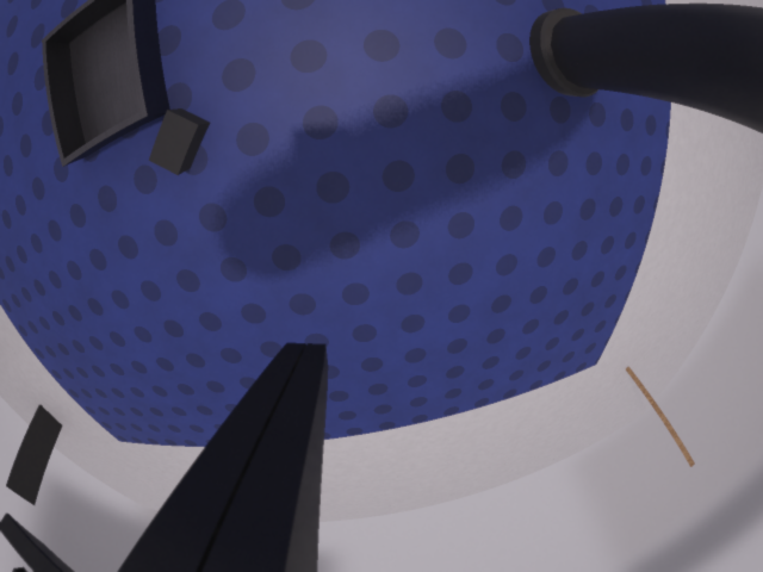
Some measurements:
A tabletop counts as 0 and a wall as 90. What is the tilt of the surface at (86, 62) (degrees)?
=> 0 degrees
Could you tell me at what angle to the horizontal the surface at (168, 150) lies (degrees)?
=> 0 degrees
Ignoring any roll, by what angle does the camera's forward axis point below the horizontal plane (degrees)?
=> 55 degrees
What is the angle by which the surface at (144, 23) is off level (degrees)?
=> 90 degrees
